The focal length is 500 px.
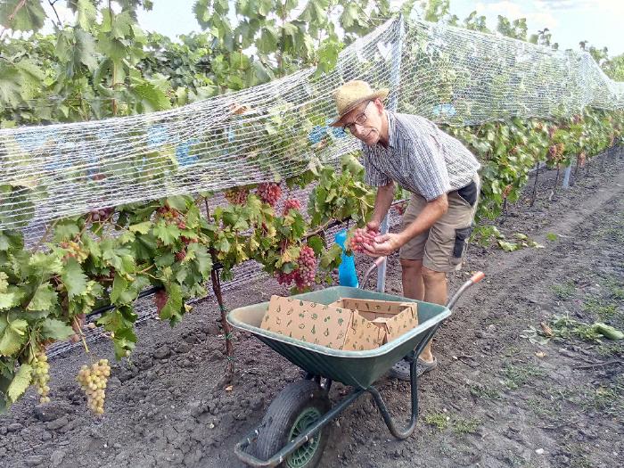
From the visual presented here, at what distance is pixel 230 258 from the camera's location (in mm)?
2807

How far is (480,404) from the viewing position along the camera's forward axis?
2.85m

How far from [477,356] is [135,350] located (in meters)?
2.29

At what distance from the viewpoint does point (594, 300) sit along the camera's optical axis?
13.7 ft

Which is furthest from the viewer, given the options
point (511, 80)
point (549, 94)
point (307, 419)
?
point (549, 94)

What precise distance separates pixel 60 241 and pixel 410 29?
2865mm

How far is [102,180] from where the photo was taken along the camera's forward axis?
2053 millimetres

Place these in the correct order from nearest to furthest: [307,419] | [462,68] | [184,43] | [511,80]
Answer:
1. [307,419]
2. [462,68]
3. [511,80]
4. [184,43]

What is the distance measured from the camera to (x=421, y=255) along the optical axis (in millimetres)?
3139

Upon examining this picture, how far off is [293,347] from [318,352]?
0.59 feet

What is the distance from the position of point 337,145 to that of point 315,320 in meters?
1.42

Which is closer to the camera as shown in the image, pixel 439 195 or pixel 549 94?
pixel 439 195

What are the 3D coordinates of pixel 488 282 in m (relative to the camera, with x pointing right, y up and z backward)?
(1.65, -0.45, -4.66)

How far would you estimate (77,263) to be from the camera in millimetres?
1956

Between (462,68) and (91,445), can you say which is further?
(462,68)

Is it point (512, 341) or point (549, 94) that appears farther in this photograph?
point (549, 94)

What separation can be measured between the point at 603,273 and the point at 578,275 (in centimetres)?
26

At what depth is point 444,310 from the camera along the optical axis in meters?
2.35

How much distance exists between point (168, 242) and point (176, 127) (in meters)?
0.54

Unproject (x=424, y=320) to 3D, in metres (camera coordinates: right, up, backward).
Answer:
(0.57, -0.44, -2.55)

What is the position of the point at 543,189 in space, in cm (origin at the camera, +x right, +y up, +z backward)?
(417, 80, -903)

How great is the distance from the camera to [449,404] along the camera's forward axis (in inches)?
112

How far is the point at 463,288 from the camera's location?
2.63 metres
